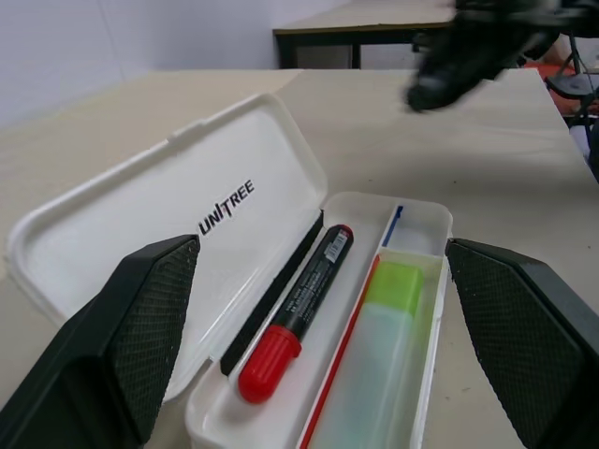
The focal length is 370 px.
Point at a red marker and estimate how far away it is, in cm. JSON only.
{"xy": [279, 345], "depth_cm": 17.9}
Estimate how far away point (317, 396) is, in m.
0.17
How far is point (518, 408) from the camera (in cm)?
6.9
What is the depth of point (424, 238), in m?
0.25
